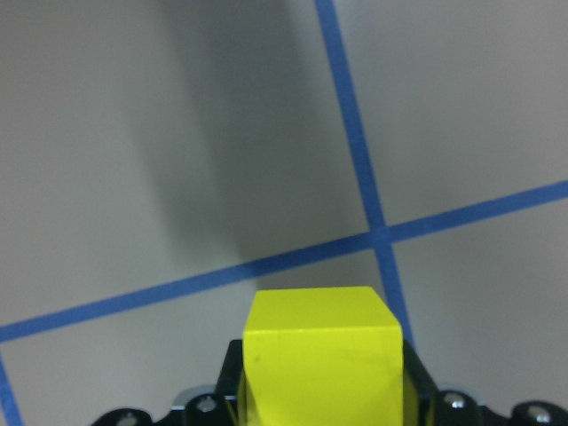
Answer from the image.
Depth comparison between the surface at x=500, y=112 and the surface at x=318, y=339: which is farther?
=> The surface at x=500, y=112.
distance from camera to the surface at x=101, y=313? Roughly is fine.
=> Around 24 centimeters.
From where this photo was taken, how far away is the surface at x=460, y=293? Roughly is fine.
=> Around 23 centimeters.
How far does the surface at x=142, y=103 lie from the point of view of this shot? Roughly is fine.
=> Around 23 centimeters.
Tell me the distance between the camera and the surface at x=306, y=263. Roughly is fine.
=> Around 23 centimeters.
